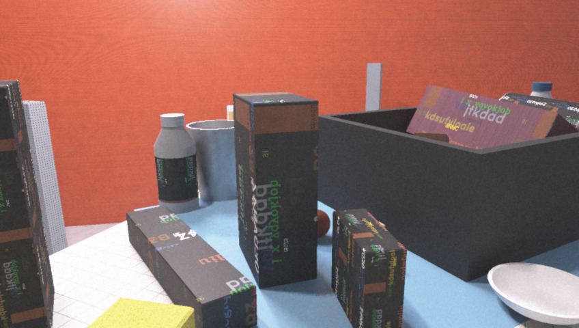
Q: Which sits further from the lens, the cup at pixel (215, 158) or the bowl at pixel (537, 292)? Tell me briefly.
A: The cup sits farther back.
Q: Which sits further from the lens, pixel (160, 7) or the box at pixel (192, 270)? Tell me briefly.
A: Pixel (160, 7) sits farther back.
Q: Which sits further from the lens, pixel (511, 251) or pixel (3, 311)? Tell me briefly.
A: Pixel (511, 251) sits farther back.
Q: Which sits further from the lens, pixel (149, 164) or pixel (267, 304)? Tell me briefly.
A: Pixel (149, 164) sits farther back.
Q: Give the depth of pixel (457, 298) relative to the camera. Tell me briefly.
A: That's 35.6 centimetres.
